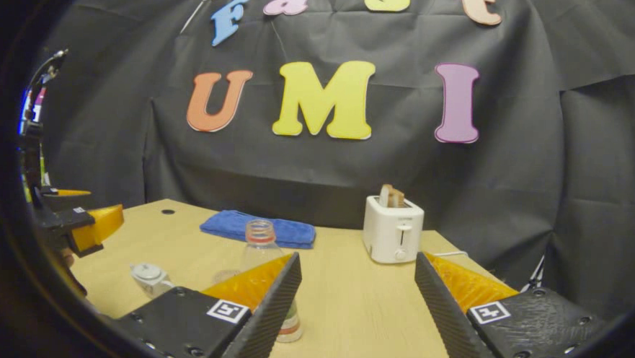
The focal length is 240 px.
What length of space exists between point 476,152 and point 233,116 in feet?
3.042

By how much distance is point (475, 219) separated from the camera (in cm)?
63.9

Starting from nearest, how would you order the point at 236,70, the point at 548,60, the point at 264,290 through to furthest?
the point at 264,290
the point at 548,60
the point at 236,70

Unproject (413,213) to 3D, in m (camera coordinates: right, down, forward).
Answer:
(0.222, 0.096, 0.513)

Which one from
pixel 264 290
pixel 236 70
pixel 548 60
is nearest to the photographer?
pixel 264 290

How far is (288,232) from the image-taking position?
2.247ft

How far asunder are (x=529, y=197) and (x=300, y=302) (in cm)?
75.3

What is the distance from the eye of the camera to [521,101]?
51.5cm

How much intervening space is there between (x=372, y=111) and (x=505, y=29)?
70.5 cm

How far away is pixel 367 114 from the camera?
0.733 meters

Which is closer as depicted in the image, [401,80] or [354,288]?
[354,288]

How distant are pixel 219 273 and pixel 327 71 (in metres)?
0.795

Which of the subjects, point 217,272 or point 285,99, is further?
point 285,99

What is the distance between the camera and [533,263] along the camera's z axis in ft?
1.658

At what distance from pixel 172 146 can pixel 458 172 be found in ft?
4.096

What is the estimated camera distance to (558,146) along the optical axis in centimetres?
45.1

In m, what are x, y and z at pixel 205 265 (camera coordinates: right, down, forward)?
(-0.272, 0.235, 0.470)

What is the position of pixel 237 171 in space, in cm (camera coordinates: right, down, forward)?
(-31.9, -2.7, 88.8)

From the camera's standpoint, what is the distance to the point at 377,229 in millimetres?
544

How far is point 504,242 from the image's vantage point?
1.870 ft

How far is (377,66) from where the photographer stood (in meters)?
0.716

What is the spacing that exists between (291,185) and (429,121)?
528 mm

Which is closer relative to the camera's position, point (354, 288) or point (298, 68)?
point (354, 288)
